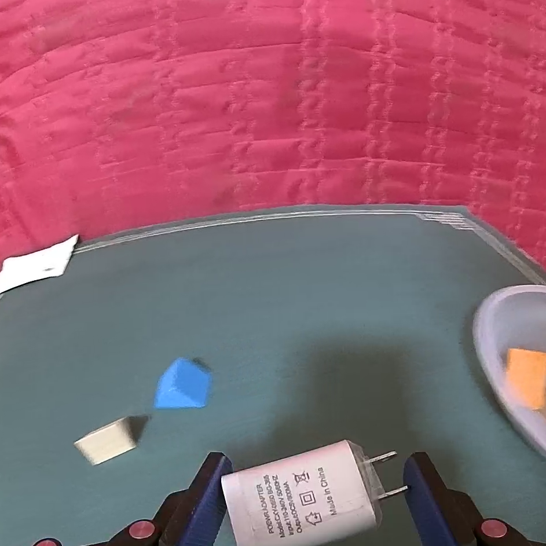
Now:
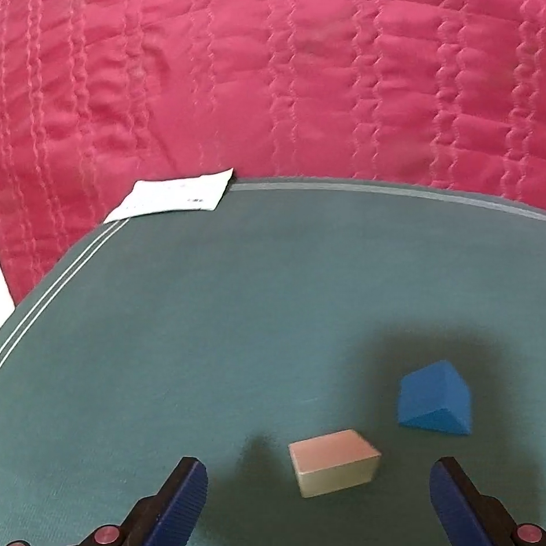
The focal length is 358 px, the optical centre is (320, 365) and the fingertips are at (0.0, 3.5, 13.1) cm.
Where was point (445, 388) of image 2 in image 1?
[179, 378]
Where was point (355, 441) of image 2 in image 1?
[119, 427]
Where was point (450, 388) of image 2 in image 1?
[183, 377]
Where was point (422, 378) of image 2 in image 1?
[169, 374]
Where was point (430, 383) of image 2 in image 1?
[172, 376]
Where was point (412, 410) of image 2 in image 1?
[163, 397]
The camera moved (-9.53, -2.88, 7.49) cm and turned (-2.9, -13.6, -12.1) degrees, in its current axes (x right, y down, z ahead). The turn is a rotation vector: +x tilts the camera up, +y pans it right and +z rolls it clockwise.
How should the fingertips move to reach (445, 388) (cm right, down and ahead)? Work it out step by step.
Same point in image 1: (179, 378)
Lens distortion: too large to triangulate
Depth by eye ≈ 15.8 cm
Right of the camera ≈ 5.7 cm
Down from the camera ≈ 1.1 cm
Offset = (right, down, depth) − fingertips = (5.7, 1.1, 15.8) − (0.0, 3.5, 13.1) = (5.7, -2.4, 2.7) cm
Between the fingers? no
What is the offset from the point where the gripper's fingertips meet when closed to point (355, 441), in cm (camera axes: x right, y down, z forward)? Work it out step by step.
Same point in image 1: (119, 427)
Lens distortion: too large to triangulate
Depth by eye ≈ 14.5 cm
Right of the camera = (x − centre x) × depth / focal length = (355 − 320) × 14.5 / 358 = 1.4 cm
Down from the camera = (y − centre y) × depth / focal length = (441 − 365) × 14.5 / 358 = 3.1 cm
Offset = (right, down, depth) − fingertips = (1.4, 3.1, 14.5) − (0.0, 3.5, 13.1) = (1.4, -0.4, 1.4) cm
Between the fingers? maybe
